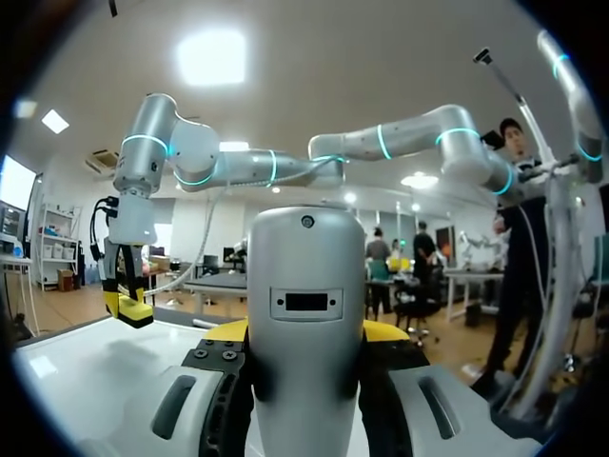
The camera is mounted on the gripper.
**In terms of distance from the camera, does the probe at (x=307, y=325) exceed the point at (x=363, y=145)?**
no

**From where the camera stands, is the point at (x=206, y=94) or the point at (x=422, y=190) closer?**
the point at (x=206, y=94)

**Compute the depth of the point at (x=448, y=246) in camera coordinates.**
3766 mm

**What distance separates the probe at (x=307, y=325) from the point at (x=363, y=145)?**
522 mm

